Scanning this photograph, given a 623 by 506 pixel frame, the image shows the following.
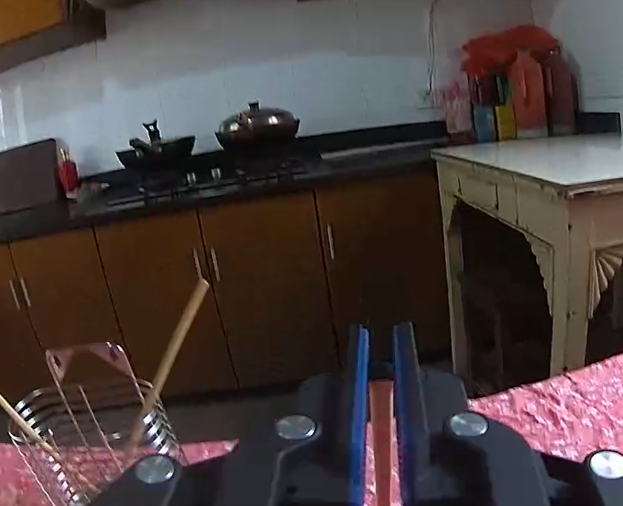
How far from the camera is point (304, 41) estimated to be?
69.55 inches

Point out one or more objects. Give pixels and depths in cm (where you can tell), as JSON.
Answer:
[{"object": "cream side table", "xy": [612, 173], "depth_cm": 64.0}, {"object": "holder", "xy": [100, 441]}]

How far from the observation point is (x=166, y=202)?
136.7 centimetres

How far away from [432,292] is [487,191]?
2.026 feet

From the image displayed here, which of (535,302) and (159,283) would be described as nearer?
(535,302)

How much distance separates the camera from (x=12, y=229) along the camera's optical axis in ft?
4.68

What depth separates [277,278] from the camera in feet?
4.77

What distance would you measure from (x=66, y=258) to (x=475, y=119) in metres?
1.65

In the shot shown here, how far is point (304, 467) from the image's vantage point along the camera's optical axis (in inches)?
2.97

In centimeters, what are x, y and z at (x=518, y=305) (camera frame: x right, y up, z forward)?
(50.4, -13.4, 103.7)

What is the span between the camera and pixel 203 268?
1.43 meters

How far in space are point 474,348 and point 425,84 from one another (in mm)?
1144

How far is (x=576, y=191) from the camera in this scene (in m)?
0.61

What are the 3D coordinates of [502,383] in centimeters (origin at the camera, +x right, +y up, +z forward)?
(49.8, -35.6, 110.9)

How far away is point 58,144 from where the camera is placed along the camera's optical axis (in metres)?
1.81

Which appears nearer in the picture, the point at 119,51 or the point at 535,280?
the point at 535,280

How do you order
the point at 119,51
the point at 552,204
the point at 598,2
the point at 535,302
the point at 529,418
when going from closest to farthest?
the point at 529,418 → the point at 552,204 → the point at 535,302 → the point at 598,2 → the point at 119,51

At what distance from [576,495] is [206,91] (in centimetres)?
193.9
